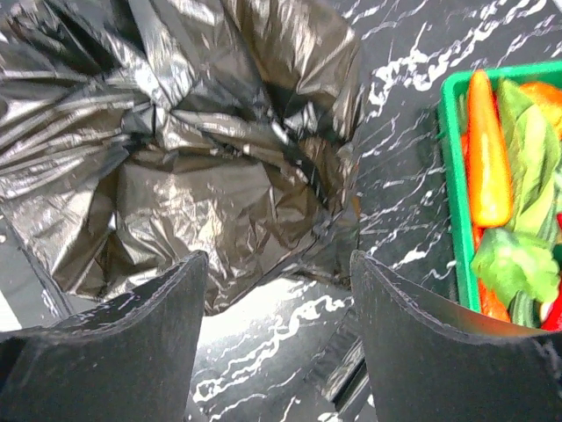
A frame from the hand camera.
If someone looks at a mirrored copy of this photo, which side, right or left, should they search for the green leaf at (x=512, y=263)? left
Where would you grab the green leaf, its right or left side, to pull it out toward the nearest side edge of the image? right
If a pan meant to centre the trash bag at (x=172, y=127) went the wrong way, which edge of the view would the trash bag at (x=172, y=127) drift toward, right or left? left
